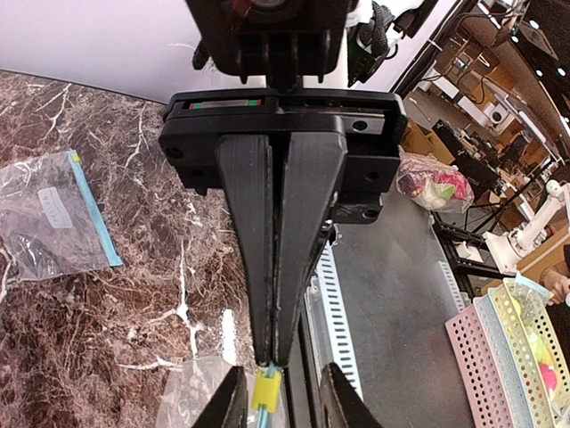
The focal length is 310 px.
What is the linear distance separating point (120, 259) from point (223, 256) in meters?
0.138

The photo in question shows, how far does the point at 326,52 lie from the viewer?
6.9cm

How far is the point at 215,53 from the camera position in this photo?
0.072 meters

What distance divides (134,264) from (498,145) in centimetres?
429.1

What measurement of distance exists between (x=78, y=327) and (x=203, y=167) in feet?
0.852

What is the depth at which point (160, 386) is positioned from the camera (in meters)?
0.267

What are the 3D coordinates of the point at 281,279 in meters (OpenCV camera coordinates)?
(0.001, 0.020, 0.094)

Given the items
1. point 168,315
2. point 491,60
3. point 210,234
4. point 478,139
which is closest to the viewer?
point 168,315

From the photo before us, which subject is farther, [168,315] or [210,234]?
[210,234]

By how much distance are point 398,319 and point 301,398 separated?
239 millimetres

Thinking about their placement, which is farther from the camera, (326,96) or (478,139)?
(478,139)

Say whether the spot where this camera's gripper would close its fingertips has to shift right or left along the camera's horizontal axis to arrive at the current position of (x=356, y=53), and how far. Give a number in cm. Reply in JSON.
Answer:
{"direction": "right", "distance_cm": 5.4}

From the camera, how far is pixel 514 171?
3.589 metres

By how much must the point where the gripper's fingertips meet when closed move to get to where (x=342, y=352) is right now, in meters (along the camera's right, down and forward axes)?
(0.088, 0.135, 0.296)

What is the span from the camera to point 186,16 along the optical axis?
495 mm

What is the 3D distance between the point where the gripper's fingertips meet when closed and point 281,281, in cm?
3.4

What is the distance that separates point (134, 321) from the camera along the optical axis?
0.299 meters

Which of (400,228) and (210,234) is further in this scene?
(400,228)

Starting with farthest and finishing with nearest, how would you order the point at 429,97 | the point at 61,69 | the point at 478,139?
the point at 429,97 → the point at 478,139 → the point at 61,69

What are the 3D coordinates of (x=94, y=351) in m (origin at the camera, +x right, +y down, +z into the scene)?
(-0.189, 0.141, 0.256)

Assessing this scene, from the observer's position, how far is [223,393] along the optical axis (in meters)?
0.072

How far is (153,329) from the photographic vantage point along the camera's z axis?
0.303m

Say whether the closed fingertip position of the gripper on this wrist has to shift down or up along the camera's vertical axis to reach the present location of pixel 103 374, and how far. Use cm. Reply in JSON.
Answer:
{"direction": "down", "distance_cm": 10.6}

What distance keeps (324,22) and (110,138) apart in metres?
0.489

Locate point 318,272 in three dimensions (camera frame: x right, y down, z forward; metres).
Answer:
(0.063, 0.087, 0.463)

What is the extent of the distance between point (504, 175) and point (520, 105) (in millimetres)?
4235

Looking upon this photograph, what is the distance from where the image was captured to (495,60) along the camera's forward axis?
11.788ft
